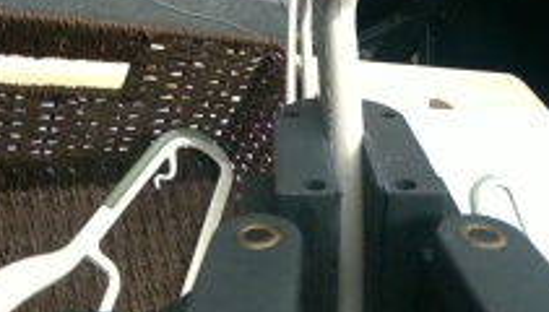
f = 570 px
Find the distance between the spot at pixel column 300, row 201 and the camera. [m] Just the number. 0.080
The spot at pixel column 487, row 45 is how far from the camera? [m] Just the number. 1.514
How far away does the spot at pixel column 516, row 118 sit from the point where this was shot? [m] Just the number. 0.715
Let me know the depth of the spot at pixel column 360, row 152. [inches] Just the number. 3.7
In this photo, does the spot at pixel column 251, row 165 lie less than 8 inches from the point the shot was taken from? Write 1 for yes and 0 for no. 0
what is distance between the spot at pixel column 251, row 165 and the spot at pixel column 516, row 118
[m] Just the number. 0.462
